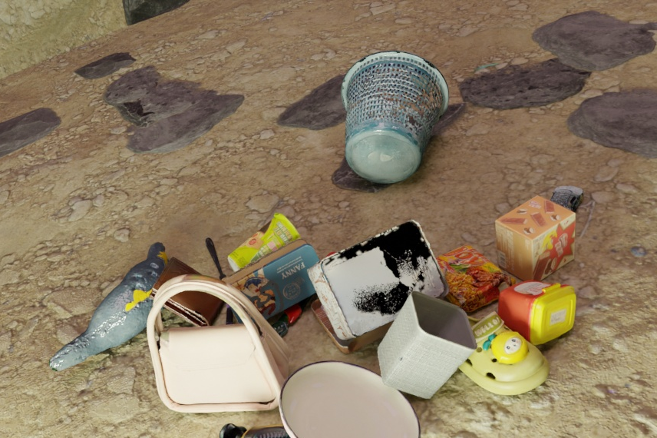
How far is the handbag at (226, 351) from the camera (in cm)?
101.3
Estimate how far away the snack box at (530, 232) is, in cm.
111.8
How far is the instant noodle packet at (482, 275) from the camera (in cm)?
113.1
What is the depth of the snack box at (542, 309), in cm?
101.1
